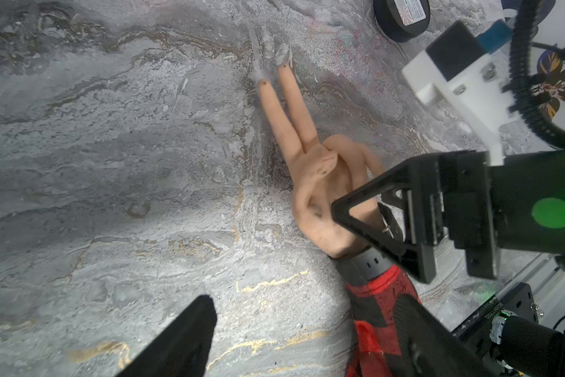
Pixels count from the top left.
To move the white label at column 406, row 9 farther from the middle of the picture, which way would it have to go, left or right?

right

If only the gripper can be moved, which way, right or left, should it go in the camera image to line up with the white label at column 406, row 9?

right

